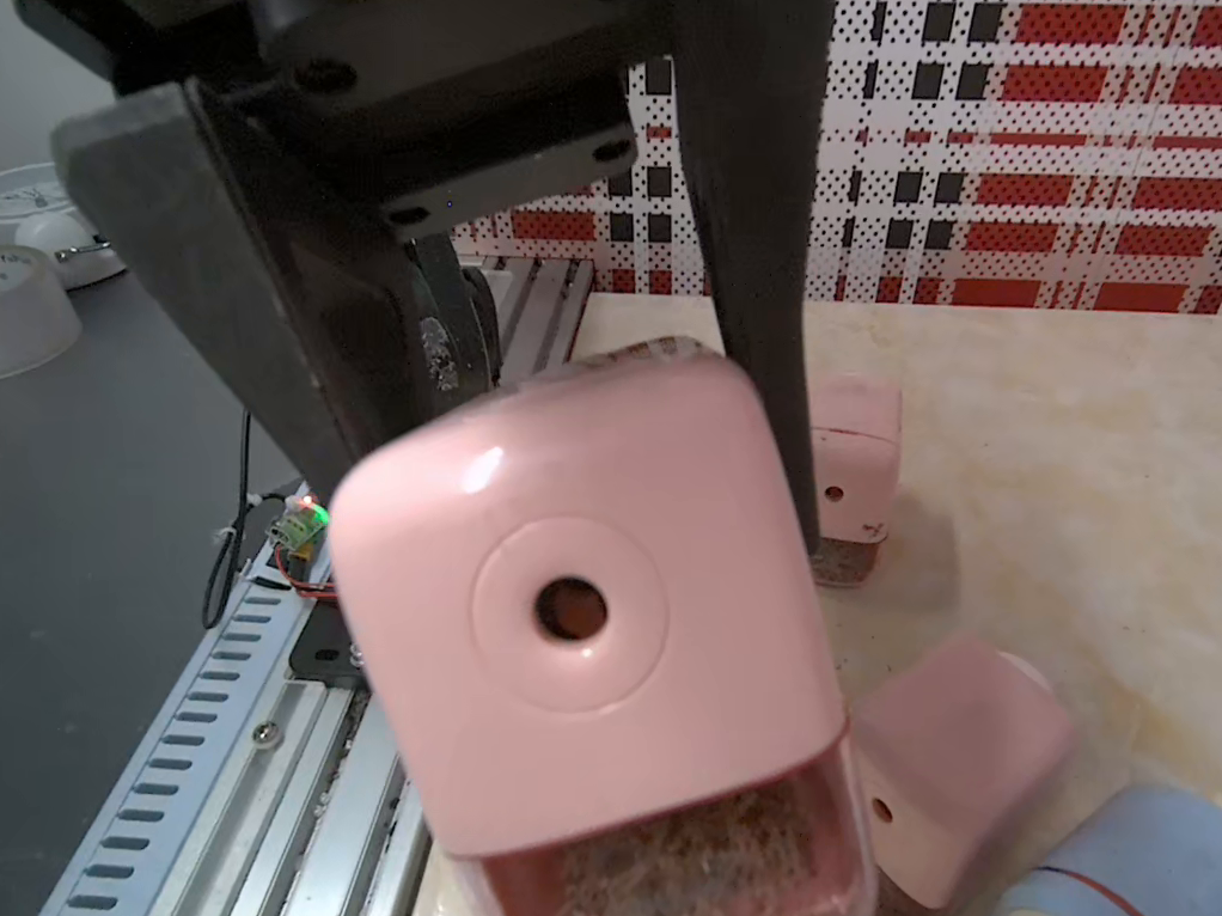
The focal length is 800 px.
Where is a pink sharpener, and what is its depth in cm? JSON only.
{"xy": [569, 550], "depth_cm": 9.1}
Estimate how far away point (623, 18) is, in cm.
11.2
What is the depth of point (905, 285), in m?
0.658
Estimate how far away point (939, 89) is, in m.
0.563
